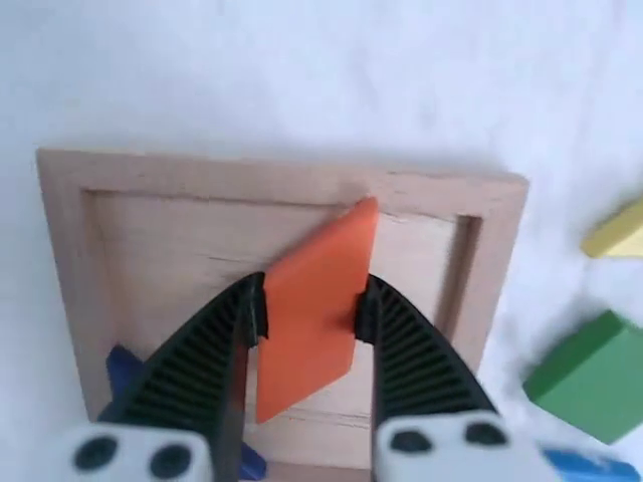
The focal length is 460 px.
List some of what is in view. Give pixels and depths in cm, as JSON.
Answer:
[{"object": "tray", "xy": [282, 166], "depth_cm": 12.5}, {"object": "orange parallelogram", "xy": [316, 301], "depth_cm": 12.7}]

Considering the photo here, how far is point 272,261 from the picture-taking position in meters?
0.141

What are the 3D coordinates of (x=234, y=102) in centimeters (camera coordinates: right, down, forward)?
(-2.3, -3.7, 12.8)

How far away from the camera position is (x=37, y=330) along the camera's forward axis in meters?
0.165

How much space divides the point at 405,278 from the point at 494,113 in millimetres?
53

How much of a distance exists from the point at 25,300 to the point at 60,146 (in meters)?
0.060

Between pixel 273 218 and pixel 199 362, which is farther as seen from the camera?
pixel 273 218

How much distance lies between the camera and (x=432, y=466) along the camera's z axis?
7.1 cm

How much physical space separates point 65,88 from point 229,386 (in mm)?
99

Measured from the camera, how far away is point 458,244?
135 millimetres

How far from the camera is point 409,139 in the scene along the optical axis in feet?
0.412

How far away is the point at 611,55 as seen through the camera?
112 mm

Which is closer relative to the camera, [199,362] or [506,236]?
[199,362]

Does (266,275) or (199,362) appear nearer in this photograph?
(199,362)

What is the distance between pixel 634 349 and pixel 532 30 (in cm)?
9.4

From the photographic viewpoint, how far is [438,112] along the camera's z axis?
122mm

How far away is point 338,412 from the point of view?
0.163m

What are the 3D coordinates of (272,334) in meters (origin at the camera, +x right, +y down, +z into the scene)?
(-0.012, 0.029, 0.131)
